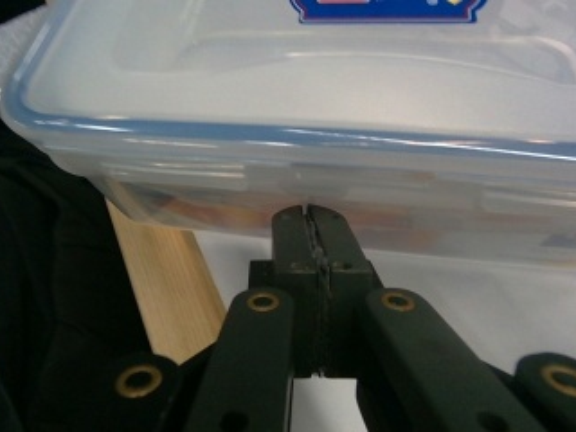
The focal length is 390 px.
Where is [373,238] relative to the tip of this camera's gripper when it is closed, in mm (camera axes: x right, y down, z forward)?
(24, 1, 19)

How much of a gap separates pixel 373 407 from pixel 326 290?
23 mm

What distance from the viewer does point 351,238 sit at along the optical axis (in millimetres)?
90

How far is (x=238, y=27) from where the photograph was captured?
205mm

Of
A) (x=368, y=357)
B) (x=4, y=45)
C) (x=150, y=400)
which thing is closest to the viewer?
(x=150, y=400)

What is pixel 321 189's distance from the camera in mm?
97

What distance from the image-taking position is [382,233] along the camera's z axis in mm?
124

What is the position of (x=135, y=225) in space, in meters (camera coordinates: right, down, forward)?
(-0.066, 0.004, 0.167)

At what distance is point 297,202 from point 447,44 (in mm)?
135

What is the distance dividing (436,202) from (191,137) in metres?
0.060

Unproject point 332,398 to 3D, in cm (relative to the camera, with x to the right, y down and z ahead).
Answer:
(1.2, 5.0, 10.8)

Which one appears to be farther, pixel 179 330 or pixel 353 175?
pixel 179 330

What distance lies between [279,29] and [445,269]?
144mm

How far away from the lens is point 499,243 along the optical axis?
0.116 meters

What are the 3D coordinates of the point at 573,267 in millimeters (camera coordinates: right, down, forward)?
(91, 16, 129)

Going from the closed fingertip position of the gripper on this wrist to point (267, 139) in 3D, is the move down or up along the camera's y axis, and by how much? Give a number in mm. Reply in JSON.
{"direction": "up", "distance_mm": 23}

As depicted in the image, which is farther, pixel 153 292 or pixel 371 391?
pixel 153 292

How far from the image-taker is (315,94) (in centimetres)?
17.9

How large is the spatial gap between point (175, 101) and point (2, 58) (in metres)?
1.557

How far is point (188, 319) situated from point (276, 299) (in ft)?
0.278

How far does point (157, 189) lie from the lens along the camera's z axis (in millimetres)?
117

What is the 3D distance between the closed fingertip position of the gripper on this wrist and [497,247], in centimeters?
6.0

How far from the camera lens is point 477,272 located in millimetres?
140

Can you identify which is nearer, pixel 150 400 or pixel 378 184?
pixel 150 400

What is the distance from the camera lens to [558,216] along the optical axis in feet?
0.307

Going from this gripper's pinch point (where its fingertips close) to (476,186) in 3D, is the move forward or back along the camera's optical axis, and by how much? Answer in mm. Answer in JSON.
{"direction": "back", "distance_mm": 25}

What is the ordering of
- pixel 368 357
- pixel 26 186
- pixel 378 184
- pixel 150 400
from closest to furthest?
pixel 150 400 → pixel 368 357 → pixel 378 184 → pixel 26 186
